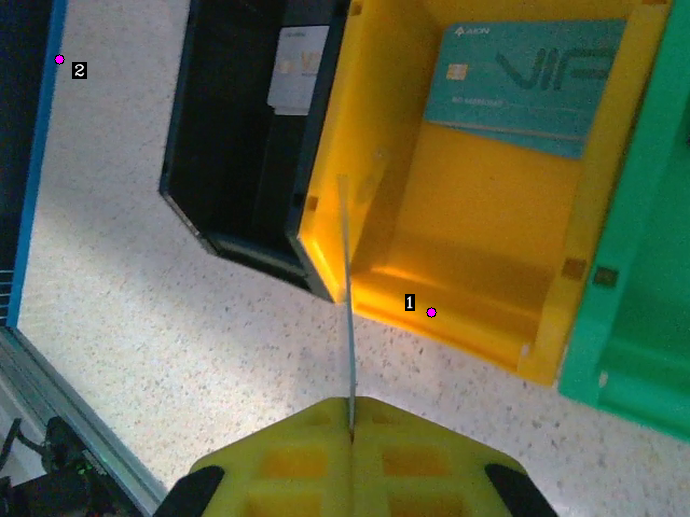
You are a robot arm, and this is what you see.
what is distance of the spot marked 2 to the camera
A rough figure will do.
20 inches
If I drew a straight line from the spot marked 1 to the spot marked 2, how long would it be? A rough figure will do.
22 inches
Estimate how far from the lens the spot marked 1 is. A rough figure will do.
8 inches
